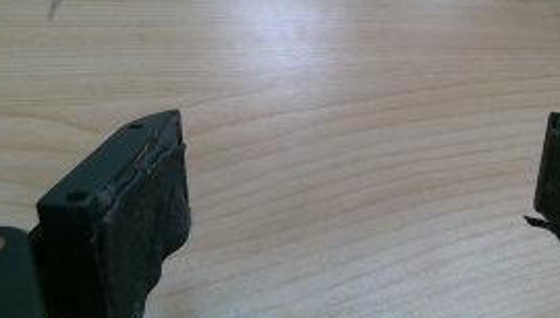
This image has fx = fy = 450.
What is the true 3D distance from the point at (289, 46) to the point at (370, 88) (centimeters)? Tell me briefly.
I get 4.1 centimeters.
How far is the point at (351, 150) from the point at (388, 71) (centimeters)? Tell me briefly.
~5.2 centimeters
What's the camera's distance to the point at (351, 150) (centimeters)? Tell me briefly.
Somewhere near 16.0 centimeters.
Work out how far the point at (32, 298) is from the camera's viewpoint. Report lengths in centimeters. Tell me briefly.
Close to 5.7 centimeters.
